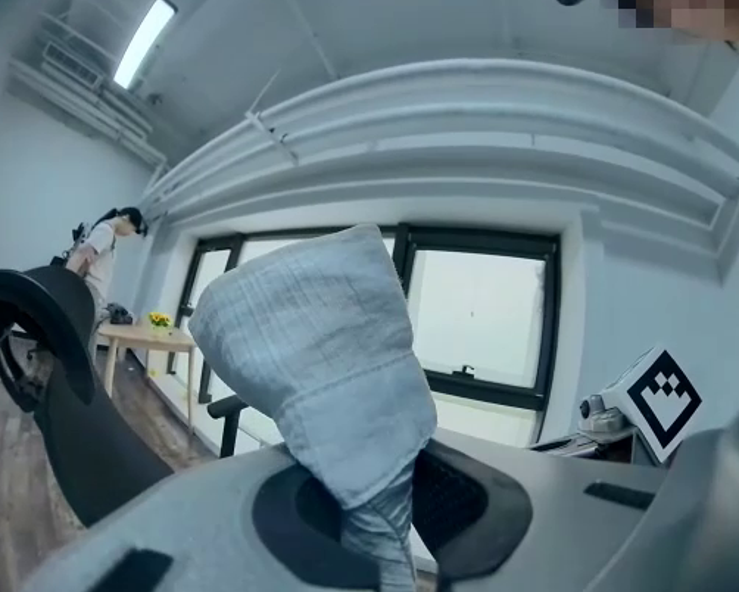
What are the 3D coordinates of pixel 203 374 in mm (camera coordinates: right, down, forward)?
(-1564, 716, 1748)

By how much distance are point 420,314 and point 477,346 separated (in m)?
0.371

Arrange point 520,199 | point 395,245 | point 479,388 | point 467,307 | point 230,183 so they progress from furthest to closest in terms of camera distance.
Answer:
point 230,183 → point 395,245 → point 467,307 → point 479,388 → point 520,199

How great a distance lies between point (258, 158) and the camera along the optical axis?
1.257 m

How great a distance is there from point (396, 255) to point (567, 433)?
1.222m

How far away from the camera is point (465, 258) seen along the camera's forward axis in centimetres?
123.6

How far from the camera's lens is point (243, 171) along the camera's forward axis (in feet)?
4.597

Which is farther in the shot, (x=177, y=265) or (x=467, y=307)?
(x=177, y=265)

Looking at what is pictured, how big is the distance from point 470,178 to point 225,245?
2350mm

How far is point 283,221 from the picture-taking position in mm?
1677

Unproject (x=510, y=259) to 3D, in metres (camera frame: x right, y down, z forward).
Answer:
(0.797, -0.215, 1.135)

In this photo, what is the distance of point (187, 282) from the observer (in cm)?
233.7

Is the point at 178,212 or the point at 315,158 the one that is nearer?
the point at 315,158

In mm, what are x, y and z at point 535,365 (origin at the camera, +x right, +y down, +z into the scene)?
(864, 356, 959)

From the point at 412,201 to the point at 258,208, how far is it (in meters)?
1.220

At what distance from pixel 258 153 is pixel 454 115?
3.804ft

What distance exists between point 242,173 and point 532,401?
232.7cm

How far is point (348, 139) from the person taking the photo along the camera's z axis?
3.387ft

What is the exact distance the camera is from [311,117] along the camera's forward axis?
0.967 metres

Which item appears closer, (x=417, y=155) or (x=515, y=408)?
(x=515, y=408)

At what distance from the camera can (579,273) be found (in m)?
0.744

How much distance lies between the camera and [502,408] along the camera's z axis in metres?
0.963

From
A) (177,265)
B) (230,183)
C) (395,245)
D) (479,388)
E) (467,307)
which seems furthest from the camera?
(177,265)
